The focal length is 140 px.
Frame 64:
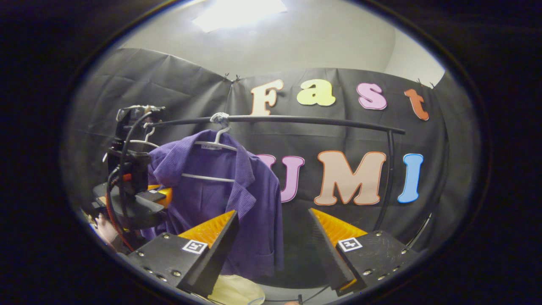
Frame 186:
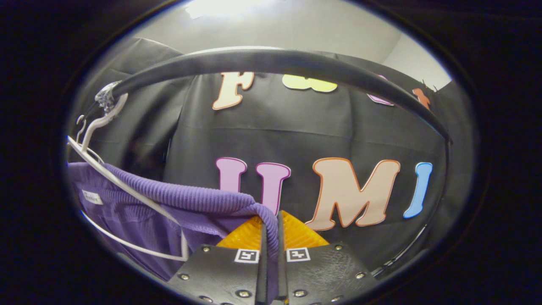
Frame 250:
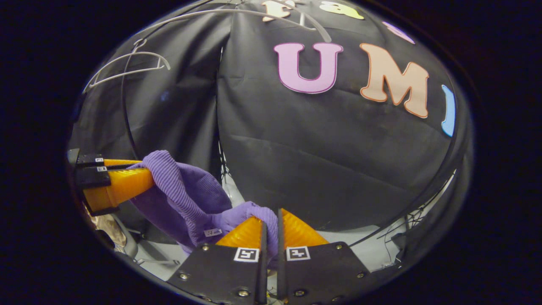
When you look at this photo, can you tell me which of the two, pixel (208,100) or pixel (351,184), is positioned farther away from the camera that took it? Pixel (208,100)
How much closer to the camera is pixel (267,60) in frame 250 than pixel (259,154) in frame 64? 13.1in
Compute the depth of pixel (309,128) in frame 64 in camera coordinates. 27.3in
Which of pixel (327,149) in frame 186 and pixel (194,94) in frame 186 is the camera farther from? Pixel (194,94) in frame 186
